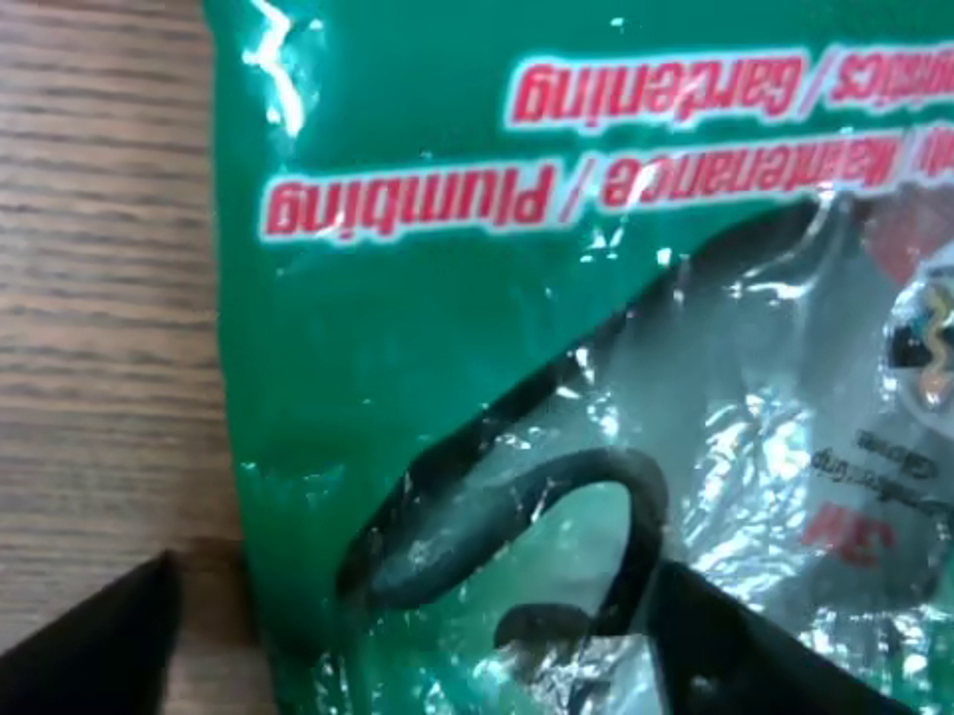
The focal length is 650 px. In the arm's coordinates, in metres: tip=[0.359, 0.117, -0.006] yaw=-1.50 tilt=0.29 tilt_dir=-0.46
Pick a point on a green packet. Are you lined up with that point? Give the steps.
Green packet: pixel (617, 338)
Going straight down, the gripper lands at: (411, 592)
Offset right in the picture: about 0.031 m
Offset up in the picture: about 0.037 m
Picture right, in the arm's axes = (cos(yaw), sin(yaw)) = (cos(-1.50), sin(-1.50)) = (0.071, -0.997)
Picture up, in the arm's axes = (-sin(yaw), cos(yaw)) = (0.997, 0.071)
Move = offset right * picture right + offset up * picture up = 0.031 * (0.071, -0.997) + 0.037 * (0.997, 0.071) = (0.039, -0.028) m
Goal = tip + move = (0.359, 0.117) + (0.039, -0.028) = (0.398, 0.089) m
Length of the move = sqrt(0.039^2 + (-0.028)^2) = 0.048 m
Lined up (within 0.02 m)? 0.048 >= 0.02, so no
